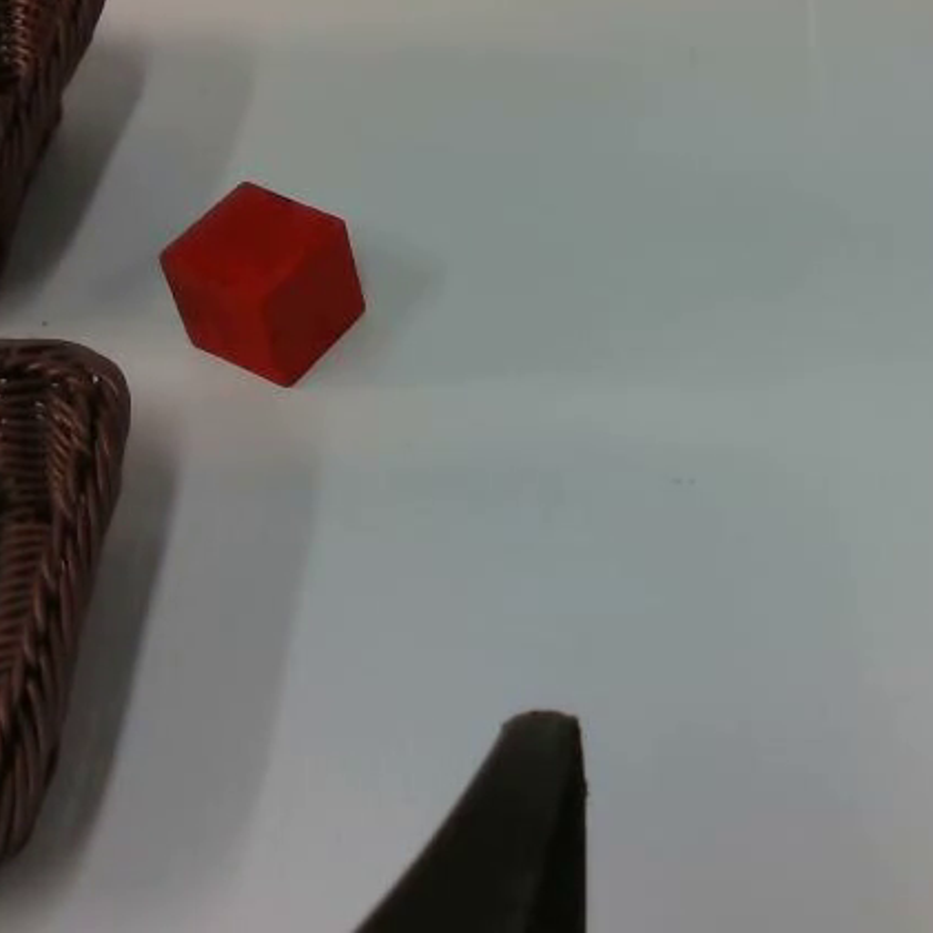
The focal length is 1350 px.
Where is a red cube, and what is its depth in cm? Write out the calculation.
Position in the image: (262, 280)
Endpoints: (198, 347), (330, 215)
Apparent size = √((330 - 198)² + (347 - 215)²) = 187 px
Real size ≈ 7.5 cm
Depth = focal length × real size / apparent size = 1350 × 7.5 / 187 = 54.1 cm
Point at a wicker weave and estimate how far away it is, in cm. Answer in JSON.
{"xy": [32, 413], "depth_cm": 45.2}
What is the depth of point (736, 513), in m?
0.478
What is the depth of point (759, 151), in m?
0.608
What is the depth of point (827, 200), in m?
0.586
